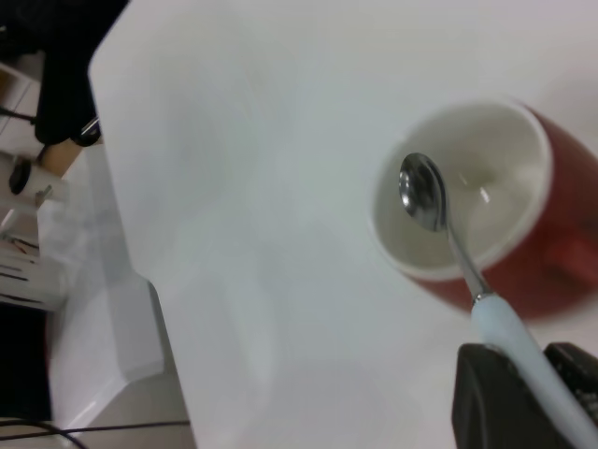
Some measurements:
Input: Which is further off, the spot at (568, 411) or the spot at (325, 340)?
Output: the spot at (325, 340)
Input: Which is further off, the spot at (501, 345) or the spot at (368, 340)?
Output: the spot at (368, 340)
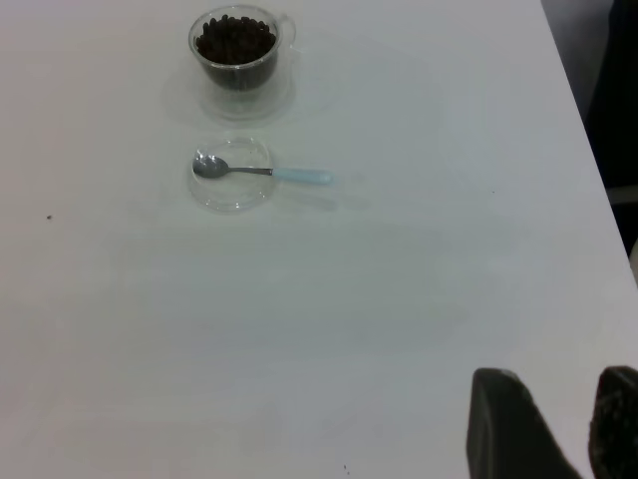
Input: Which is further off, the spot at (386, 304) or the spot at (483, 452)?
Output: the spot at (386, 304)
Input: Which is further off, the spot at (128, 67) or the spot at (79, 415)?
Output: the spot at (128, 67)
